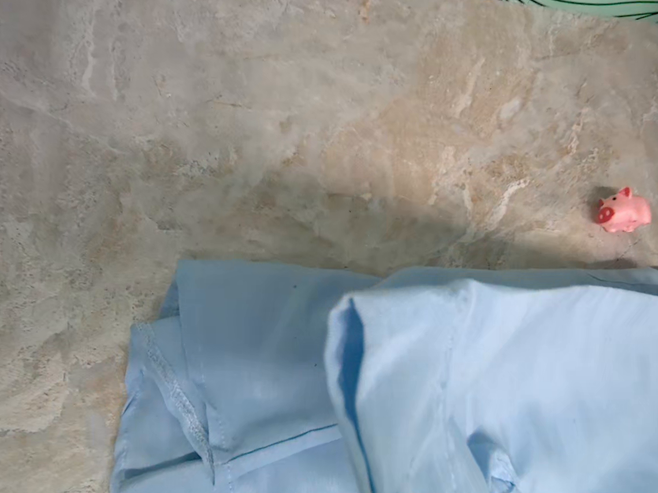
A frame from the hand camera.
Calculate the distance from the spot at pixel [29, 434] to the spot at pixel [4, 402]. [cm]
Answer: about 2.2 centimetres
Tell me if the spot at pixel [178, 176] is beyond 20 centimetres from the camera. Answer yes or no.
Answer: yes
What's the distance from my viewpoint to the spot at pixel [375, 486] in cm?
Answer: about 8.4 centimetres
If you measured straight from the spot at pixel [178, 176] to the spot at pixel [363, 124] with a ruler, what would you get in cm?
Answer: about 14.5 centimetres
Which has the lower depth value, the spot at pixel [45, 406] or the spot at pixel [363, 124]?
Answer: the spot at pixel [45, 406]
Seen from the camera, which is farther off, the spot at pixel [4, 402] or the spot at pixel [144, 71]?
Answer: the spot at pixel [144, 71]
